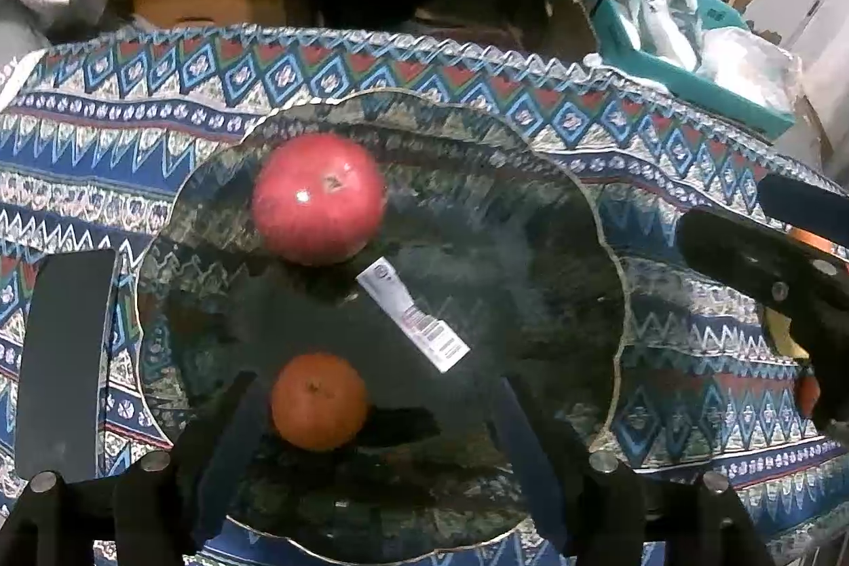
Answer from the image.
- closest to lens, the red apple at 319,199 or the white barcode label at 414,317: red apple
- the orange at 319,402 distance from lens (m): 0.173
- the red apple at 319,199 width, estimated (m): 0.068
